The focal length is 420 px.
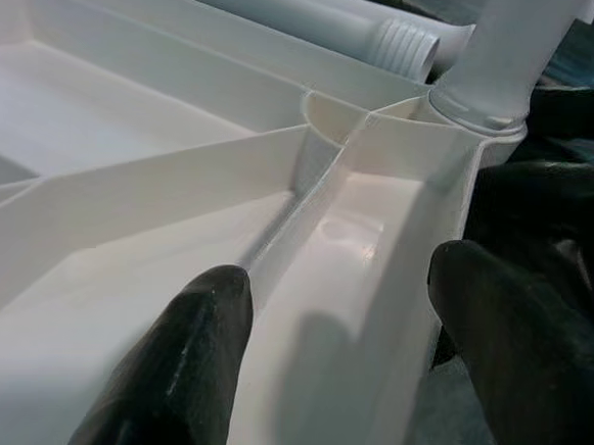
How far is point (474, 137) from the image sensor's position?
0.595ft

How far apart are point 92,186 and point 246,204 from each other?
6.6 cm

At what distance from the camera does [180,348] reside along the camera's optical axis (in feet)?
0.211

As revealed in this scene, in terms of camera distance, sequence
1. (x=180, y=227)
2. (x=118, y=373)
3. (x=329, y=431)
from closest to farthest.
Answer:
(x=118, y=373) < (x=329, y=431) < (x=180, y=227)

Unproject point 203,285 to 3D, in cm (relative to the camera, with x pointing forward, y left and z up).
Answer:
(8.2, 1.8, -1.2)

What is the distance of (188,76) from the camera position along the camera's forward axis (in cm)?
22.7

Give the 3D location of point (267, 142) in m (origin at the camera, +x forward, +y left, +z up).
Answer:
(0.172, 0.012, 0.033)

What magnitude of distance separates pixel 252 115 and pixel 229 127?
1.3 cm

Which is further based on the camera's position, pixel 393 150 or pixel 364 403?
pixel 393 150

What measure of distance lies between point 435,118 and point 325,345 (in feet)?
0.403

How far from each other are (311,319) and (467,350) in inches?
2.53

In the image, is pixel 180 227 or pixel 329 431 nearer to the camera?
pixel 329 431

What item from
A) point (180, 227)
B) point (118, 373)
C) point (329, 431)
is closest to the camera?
point (118, 373)

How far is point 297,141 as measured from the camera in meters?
0.184

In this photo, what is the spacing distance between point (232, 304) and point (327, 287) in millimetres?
73

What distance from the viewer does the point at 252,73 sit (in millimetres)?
213

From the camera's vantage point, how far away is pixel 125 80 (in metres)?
0.241

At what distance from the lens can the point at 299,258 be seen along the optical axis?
15.7cm

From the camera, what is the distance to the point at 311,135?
0.185 meters

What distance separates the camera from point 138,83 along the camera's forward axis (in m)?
0.239

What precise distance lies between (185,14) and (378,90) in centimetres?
11.5

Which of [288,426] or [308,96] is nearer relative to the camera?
[288,426]

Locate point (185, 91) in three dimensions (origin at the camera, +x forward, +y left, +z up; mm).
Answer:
(230, 61, 72)
